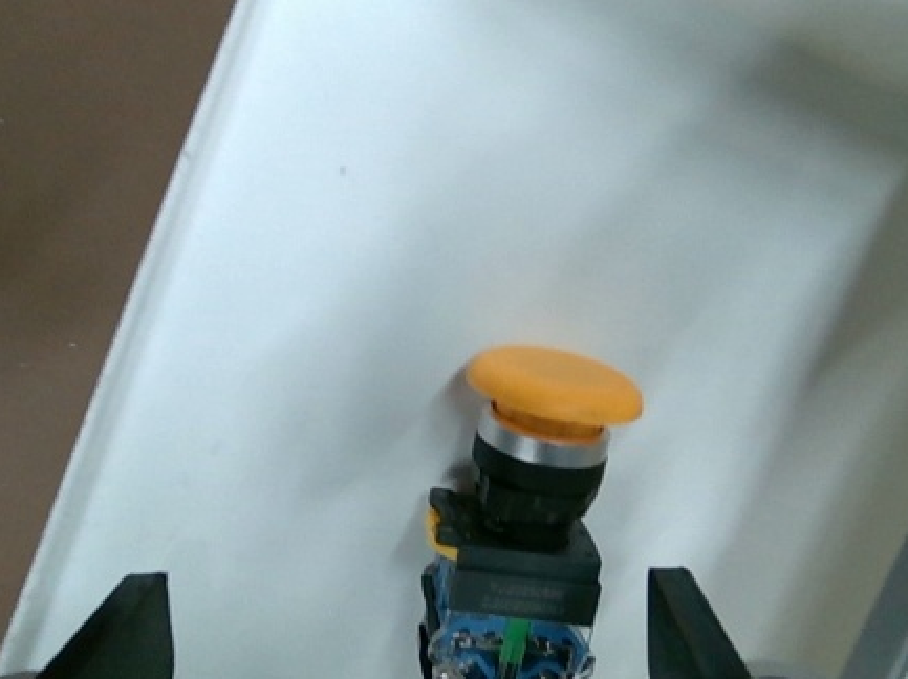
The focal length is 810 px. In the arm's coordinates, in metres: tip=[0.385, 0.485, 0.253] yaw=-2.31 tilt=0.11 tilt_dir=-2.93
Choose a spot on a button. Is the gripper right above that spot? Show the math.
Button: at (525, 539)
Going straight down, the gripper lands at: (403, 499)
Gap right in the picture ≈ 0.027 m
Gap up in the picture ≈ 0.000 m
Picture right, in the arm's axes = (cos(yaw), sin(yaw)) = (cos(-2.31), sin(-2.31)) = (-0.674, -0.739)
Picture up, in the arm's axes = (-sin(yaw), cos(yaw)) = (0.739, -0.674)
Move = gap right × picture right + gap up × picture up = 0.027 × (-0.674, -0.739) + 0.000 × (0.739, -0.674) = (-0.018, -0.020) m
New position = tip + move = (0.385, 0.485) + (-0.018, -0.020) = (0.367, 0.465) m
Distance to move = √((-0.018)² + (-0.020)²) = 0.027 m
Lined up (within 0.02 m)? 0.027 ≥ 0.02, so no
